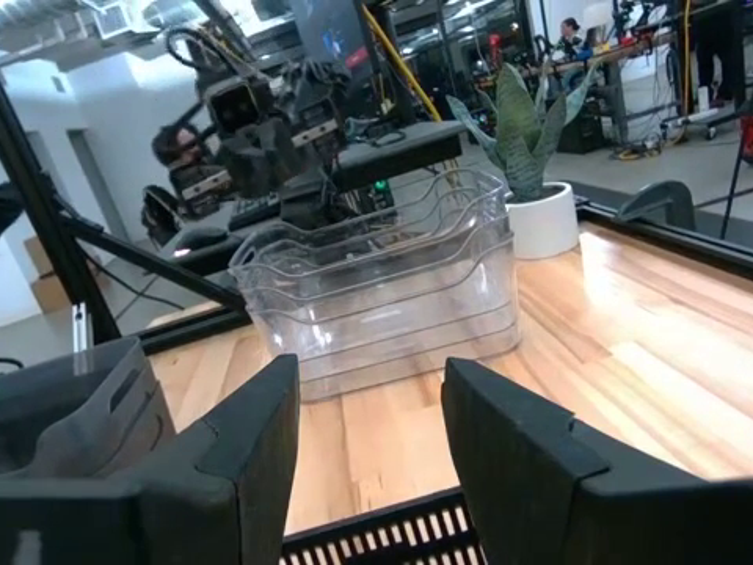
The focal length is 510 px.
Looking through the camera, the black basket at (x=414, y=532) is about 26 centimetres away.
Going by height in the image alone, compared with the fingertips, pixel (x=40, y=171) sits higher.
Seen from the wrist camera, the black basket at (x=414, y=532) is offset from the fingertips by 3 centimetres to the right.
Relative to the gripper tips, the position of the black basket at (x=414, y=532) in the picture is lower.
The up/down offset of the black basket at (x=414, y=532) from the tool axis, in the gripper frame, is 16 centimetres down.
